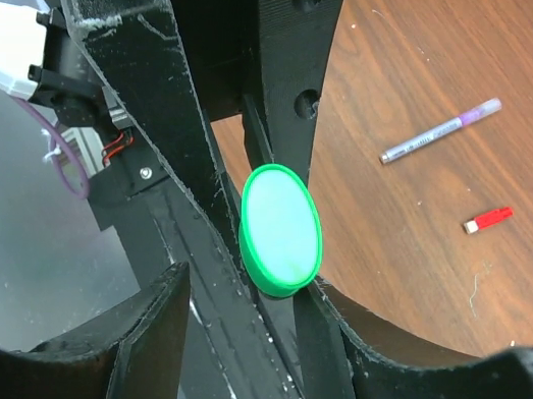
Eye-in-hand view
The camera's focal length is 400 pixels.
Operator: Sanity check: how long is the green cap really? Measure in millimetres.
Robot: About 38 mm
